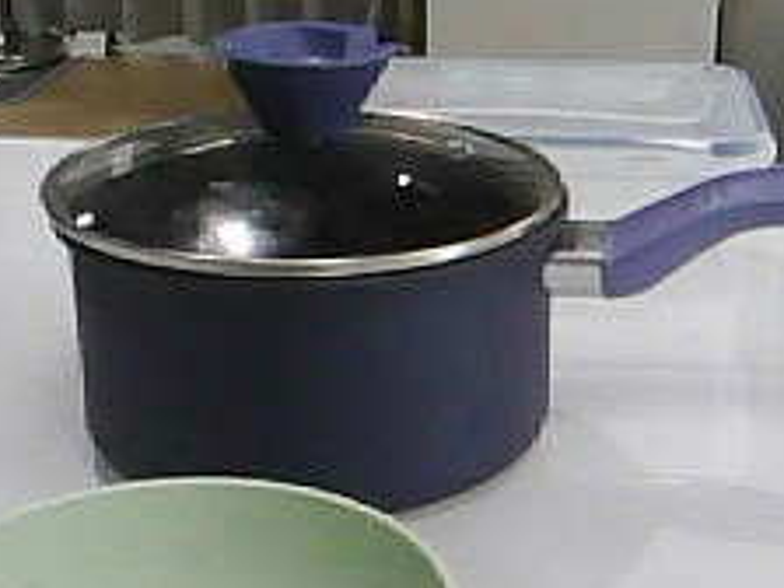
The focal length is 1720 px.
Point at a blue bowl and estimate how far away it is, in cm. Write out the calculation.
Location: (302, 78)
Edge pixels: (306, 22), (306, 141)
Apparent size = 141 − 22 = 119 px
Actual size ≈ 4.0 cm
Depth = focal length × actual size ÷ apparent size = 1720 × 4.0 ÷ 119 = 57.8 cm
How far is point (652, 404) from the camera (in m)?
0.639
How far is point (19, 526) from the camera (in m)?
0.436
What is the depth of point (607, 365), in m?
0.670
